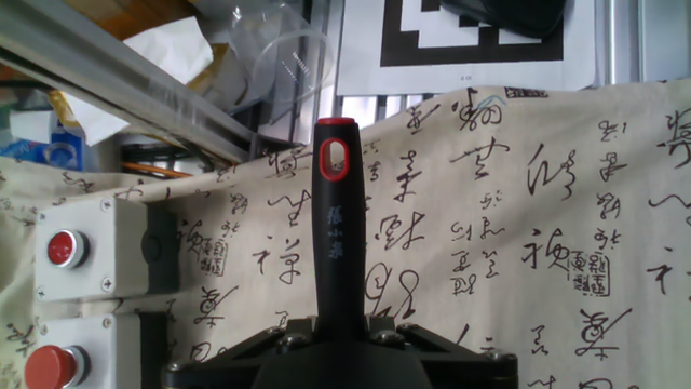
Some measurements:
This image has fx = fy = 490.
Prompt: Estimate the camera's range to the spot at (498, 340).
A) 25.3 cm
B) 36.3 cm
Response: B) 36.3 cm

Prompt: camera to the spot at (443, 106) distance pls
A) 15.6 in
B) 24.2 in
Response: A) 15.6 in

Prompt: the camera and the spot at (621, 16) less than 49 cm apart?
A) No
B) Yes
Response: B) Yes

